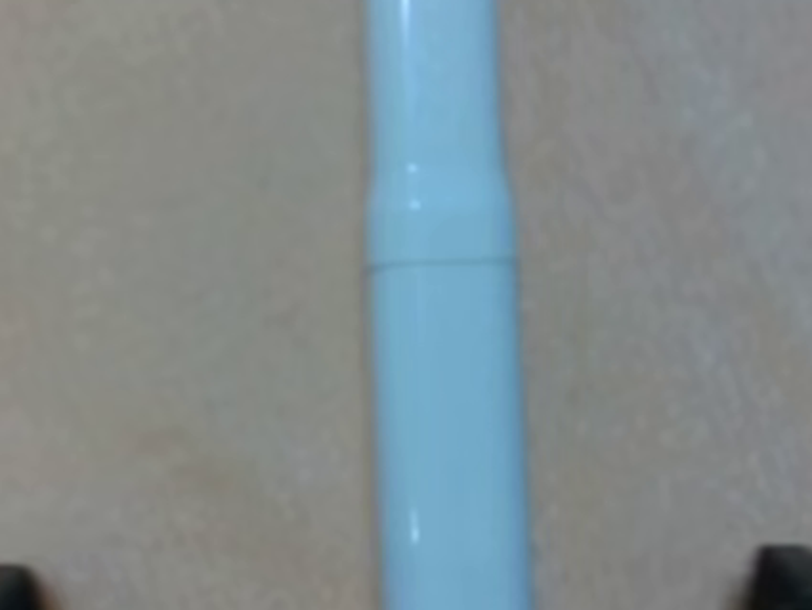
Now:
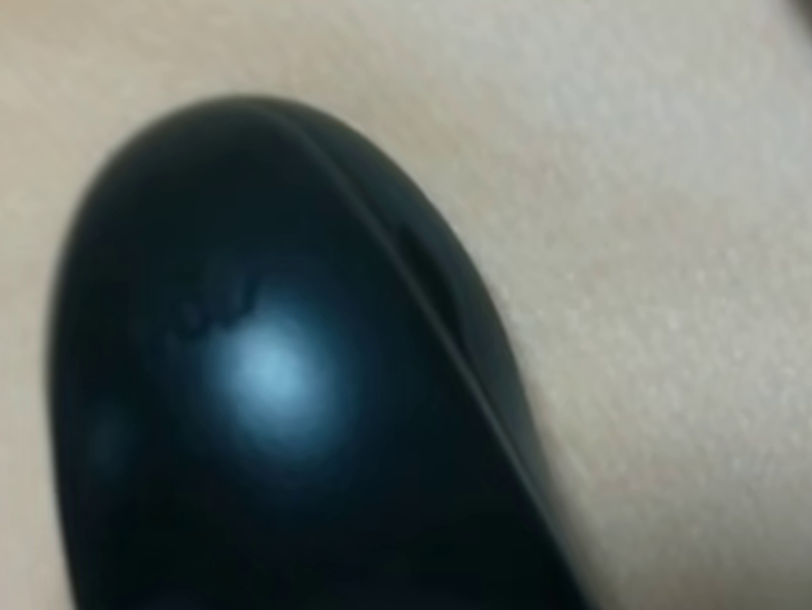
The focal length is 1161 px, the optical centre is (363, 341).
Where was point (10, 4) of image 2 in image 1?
out of view
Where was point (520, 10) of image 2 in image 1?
out of view
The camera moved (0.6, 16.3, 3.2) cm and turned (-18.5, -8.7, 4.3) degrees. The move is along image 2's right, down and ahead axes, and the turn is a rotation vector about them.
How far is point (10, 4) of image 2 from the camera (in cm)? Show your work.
Match in image 1: out of view, so can't triangulate
Depth by eye ≈ 14.0 cm
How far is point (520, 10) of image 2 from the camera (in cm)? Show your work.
Match in image 1: out of view, so can't triangulate
Depth by eye ≈ 13.4 cm
